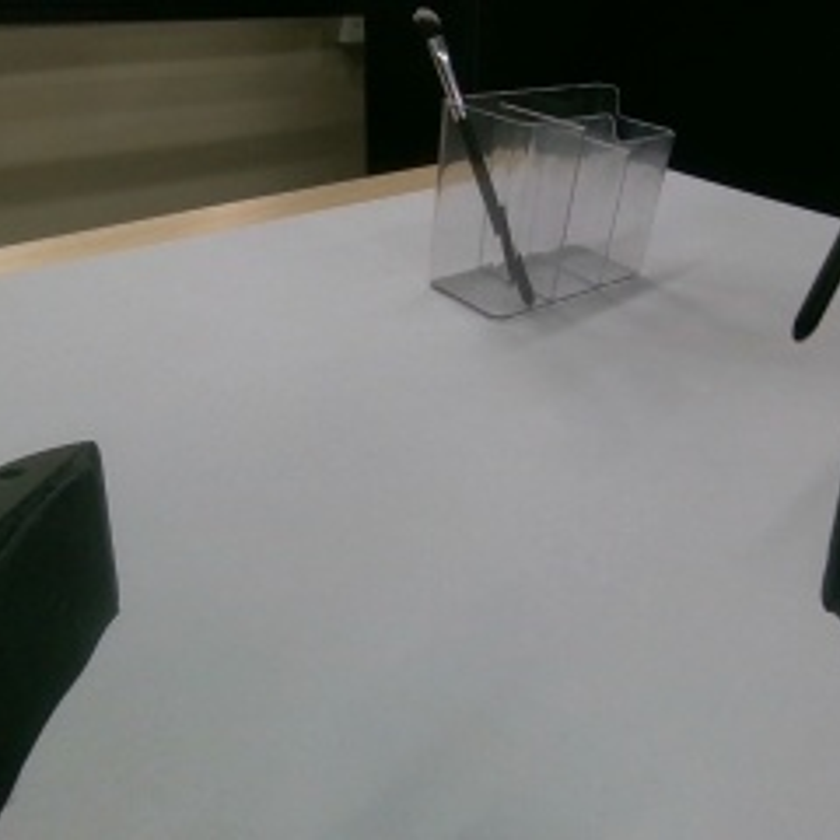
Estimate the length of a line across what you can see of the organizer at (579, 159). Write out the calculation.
Real span ~ 12.4 cm
Edges: (543, 307), (561, 90)
Apparent span = sqrt((561 - 543)**2 + (307 - 90)**2) = 218 px
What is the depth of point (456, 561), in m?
0.25
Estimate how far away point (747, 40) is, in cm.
96.3
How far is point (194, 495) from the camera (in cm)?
26.7
